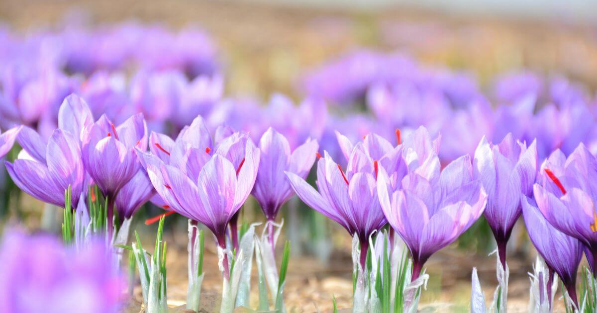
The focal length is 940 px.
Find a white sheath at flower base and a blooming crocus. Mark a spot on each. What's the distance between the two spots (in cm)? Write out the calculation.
White sheath at flower base: pixel (246, 265), depth: about 45.6 cm
Blooming crocus: pixel (208, 185), depth: about 42.6 cm
Gap in the image plane: about 4.3 cm
Depth gap = 45.6 - 42.6 = 3.0 cm
Distance = sqrt(gap in the image plane^2 + depth gap^2) = sqrt(4.3^2 + 3.0^2) = 5.2 cm
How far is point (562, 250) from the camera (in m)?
0.430
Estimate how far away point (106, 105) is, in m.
0.576
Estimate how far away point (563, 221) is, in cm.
41.9
